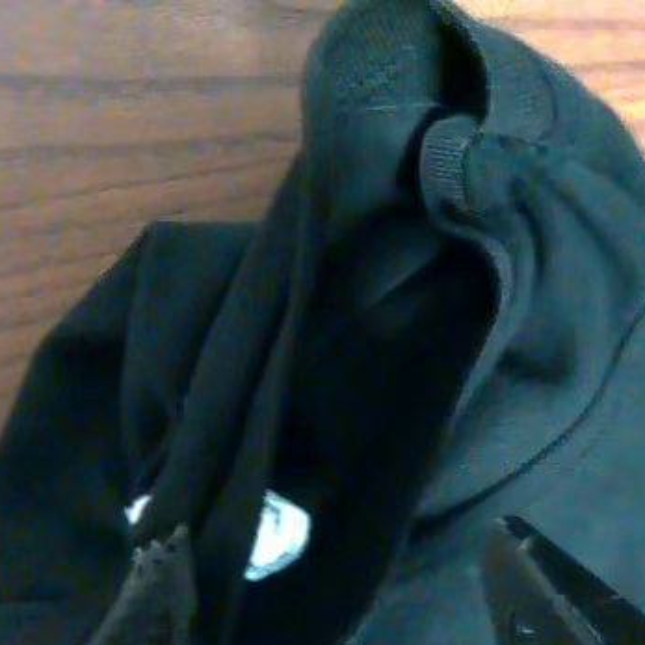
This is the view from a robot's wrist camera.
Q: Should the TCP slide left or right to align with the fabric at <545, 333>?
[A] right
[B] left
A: A
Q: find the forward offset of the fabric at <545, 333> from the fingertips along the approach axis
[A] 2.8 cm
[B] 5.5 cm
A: B
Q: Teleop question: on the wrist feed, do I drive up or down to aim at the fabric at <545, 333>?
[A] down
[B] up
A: B
